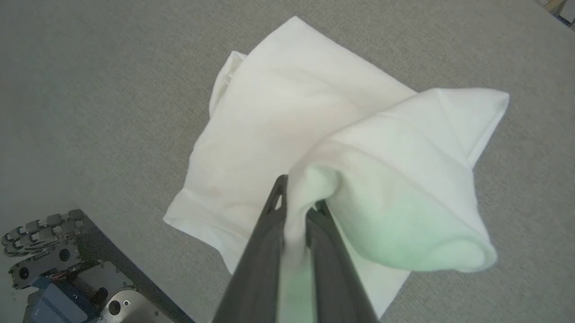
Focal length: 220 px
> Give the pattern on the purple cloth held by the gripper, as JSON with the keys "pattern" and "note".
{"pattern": "none visible", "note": "The cloth in the gripper is white, not purple, and looks plain."}
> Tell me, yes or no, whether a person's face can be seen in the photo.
No, no face is visible.
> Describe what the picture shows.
A dark two-fingered gripper pinches a plain white cloth that lies partly folded on a grey surface, with some metal and dark mechanical parts in the lower left corner.
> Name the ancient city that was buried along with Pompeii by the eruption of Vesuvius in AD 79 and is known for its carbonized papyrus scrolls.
The city was Herculaneum.
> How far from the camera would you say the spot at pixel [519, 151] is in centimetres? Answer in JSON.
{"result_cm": 18.4}
